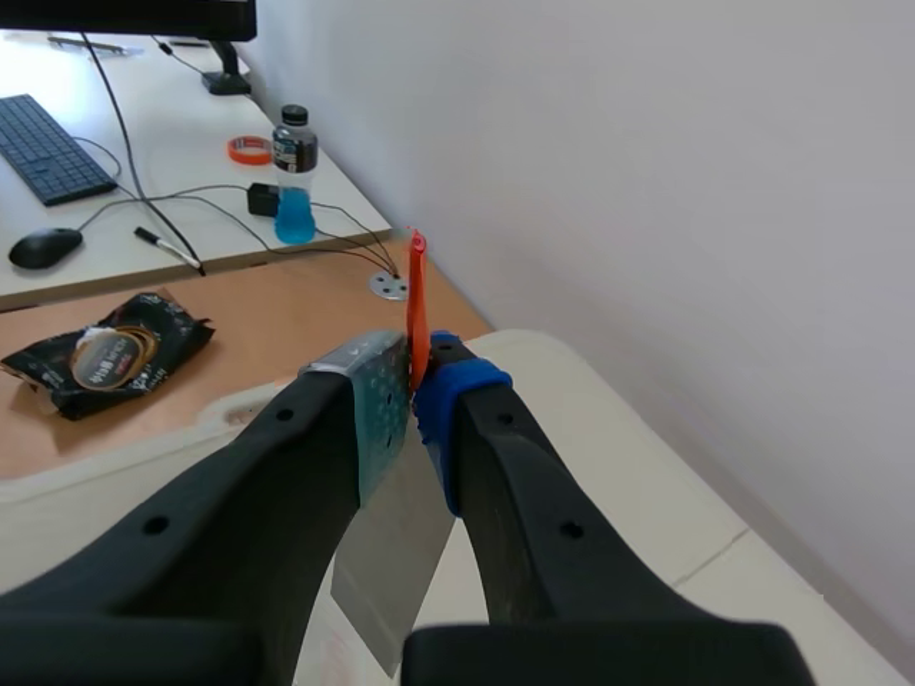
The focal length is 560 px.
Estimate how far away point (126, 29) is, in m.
1.04
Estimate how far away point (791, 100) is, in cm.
45.9
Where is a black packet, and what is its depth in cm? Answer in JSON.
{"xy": [173, 336], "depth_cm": 72.4}
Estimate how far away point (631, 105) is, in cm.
58.3
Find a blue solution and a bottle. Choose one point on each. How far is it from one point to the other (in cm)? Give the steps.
Blue solution: pixel (293, 222), depth ~ 95.3 cm
Bottle: pixel (293, 139), depth ~ 83.4 cm
Gap across the image ~ 10.6 cm
Depth gap = 95.3 - 83.4 = 11.9 cm
Total distance = sqrt(gap across the image**2 + depth gap**2) = sqrt(10.6**2 + 11.9**2) = 15.9 cm
